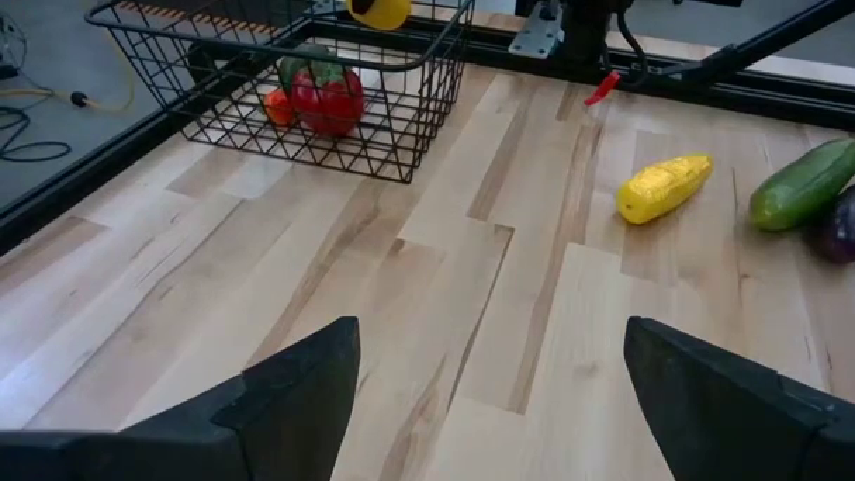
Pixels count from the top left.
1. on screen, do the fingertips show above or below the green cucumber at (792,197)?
below
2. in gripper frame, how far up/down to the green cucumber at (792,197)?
2.5cm down
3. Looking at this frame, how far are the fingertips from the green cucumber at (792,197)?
37.2cm
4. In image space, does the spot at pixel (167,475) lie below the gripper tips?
yes
